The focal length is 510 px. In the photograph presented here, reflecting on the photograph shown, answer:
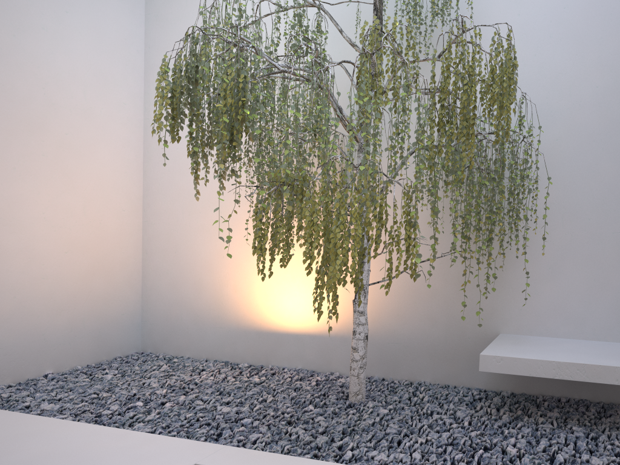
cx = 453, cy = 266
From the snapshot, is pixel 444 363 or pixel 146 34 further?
pixel 146 34

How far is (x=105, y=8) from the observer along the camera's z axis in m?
4.00

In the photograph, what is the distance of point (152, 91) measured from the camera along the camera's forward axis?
4349mm

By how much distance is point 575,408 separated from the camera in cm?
336

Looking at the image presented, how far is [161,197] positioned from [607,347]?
12.6ft

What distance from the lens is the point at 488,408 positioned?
3201 millimetres

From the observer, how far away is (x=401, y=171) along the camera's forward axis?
12.4 ft

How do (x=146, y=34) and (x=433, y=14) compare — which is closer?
(x=433, y=14)

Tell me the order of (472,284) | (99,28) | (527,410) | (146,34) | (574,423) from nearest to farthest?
(574,423) → (527,410) → (472,284) → (99,28) → (146,34)

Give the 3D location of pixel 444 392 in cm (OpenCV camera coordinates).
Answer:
(-5, 88, 357)

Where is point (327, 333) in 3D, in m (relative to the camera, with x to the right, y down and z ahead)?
(-0.98, 0.52, 4.01)

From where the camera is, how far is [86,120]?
390 cm

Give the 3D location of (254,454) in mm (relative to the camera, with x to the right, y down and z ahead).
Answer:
(-934, 897, 2437)

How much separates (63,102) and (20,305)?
1491mm

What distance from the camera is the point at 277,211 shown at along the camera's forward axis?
248cm

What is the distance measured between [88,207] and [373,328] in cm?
243

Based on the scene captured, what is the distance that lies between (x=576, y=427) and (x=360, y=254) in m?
1.60

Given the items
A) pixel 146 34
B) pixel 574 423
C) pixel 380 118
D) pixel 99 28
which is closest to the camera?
pixel 380 118

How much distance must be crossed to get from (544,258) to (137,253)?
11.4 feet

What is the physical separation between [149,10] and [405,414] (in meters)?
4.06

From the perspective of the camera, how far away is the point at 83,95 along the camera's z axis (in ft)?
12.7

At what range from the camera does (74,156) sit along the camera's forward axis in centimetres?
383
